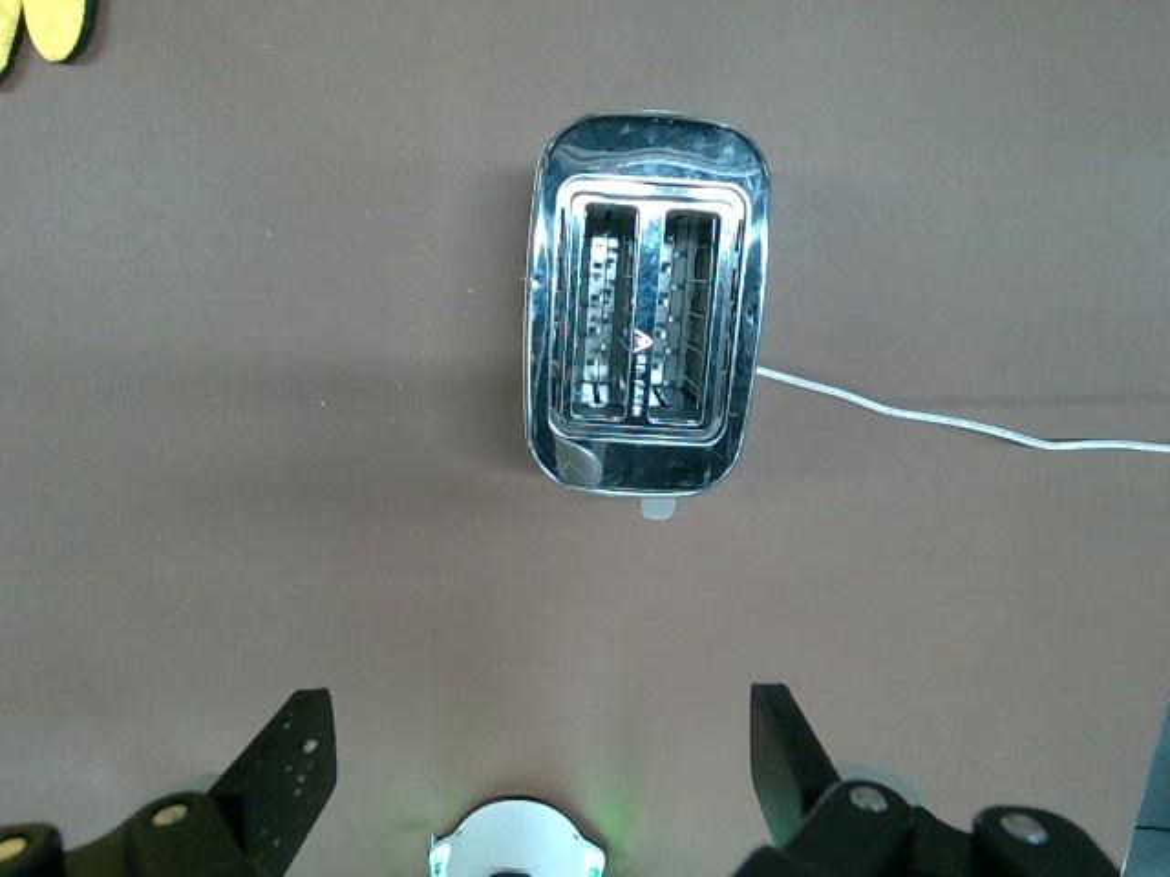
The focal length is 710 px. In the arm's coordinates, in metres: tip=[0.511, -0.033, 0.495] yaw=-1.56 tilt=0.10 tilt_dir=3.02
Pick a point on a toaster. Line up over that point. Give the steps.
Toaster: at (646, 357)
Going straight down, the gripper lands at: (574, 426)
Offset right in the image ≈ 0.048 m
Offset up in the image ≈ 0.045 m
Image right, in the arm's axes = (cos(yaw), sin(yaw)) = (cos(-1.56), sin(-1.56)) = (0.011, -1.000)
Image up, in the arm's axes = (-sin(yaw), cos(yaw)) = (1.000, 0.011)
Move = offset right × image right + offset up × image up = 0.048 × (0.011, -1.000) + 0.045 × (1.000, 0.011) = (0.046, -0.048) m
Goal = tip + move = (0.511, -0.033) + (0.046, -0.048) = (0.557, -0.081) m
Length of the move = √(0.046² + (-0.048)²) = 0.066 m
Lined up before moving (within 0.02 m)? 0.066 ≥ 0.02, so no
